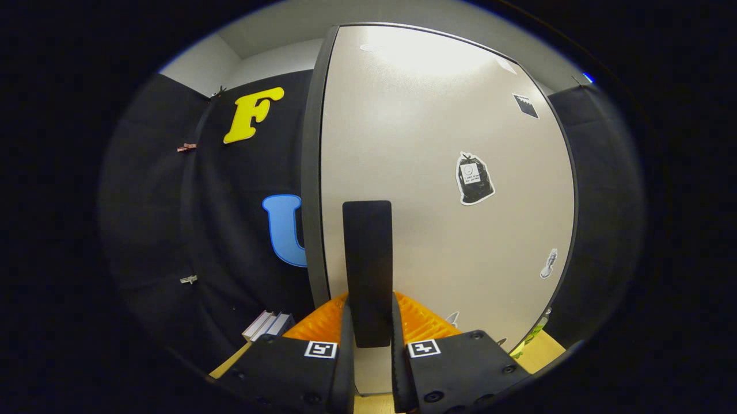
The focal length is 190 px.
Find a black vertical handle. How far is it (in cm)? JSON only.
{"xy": [367, 305], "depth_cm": 11.6}
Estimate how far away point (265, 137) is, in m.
0.560
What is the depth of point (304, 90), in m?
0.556
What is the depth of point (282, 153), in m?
0.579
